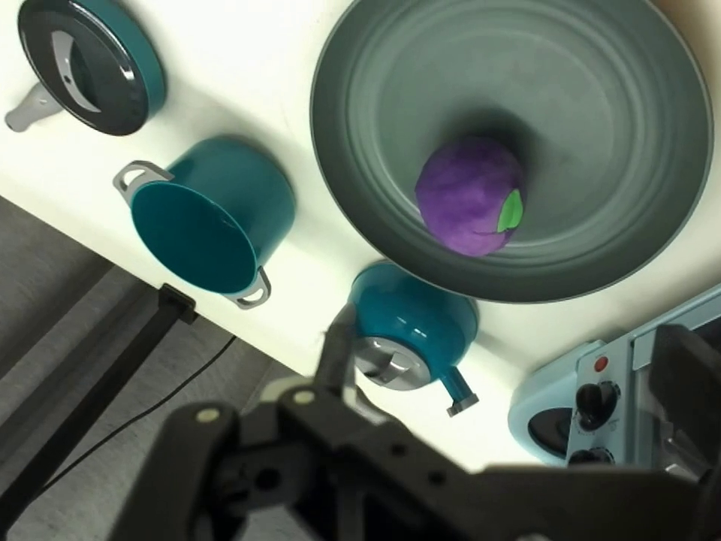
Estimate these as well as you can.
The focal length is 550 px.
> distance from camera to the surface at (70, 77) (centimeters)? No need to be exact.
Approx. 44 cm.
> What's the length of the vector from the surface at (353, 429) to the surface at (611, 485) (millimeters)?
Approx. 45 mm.
